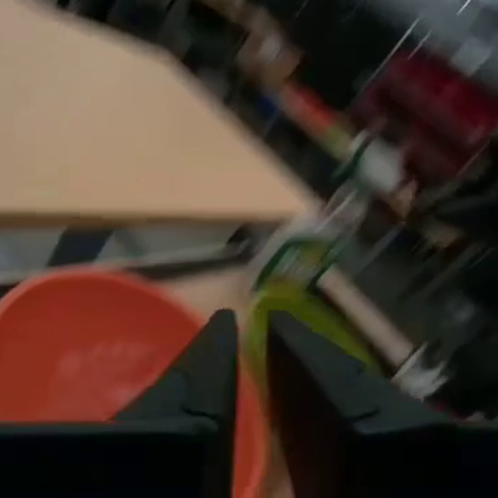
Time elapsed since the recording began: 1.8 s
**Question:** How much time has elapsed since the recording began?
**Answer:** The time elapsed since the recording began is 1.8 s.

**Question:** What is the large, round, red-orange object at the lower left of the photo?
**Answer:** A bowl

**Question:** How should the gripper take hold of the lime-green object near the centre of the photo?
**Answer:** Gently, by its edge

**Question:** Give the sideways, vertical and forward/back distances from the fingertips to the orange bowl at (x=76, y=361).
**Answer:** left: 123 mm, then down: 149 mm, then forward: 211 mm

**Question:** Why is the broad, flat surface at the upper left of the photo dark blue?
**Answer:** The broad, flat surface at the upper left is not dark blue; it is beige.

